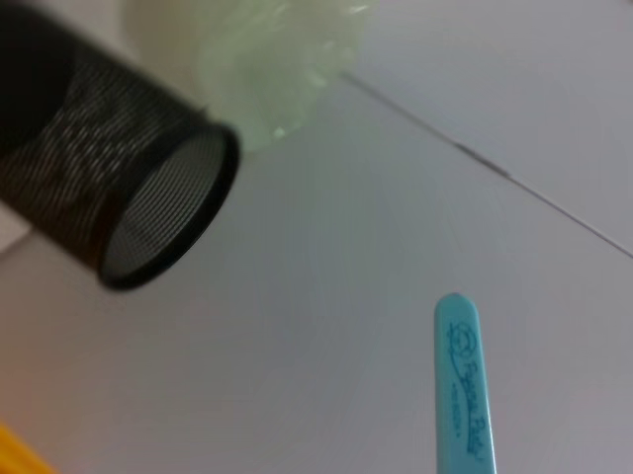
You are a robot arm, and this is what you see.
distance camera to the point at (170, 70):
366 mm
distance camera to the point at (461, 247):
415 mm
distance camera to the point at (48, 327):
317 mm
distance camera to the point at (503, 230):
433 mm
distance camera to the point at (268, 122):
413 mm
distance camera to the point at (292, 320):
352 mm
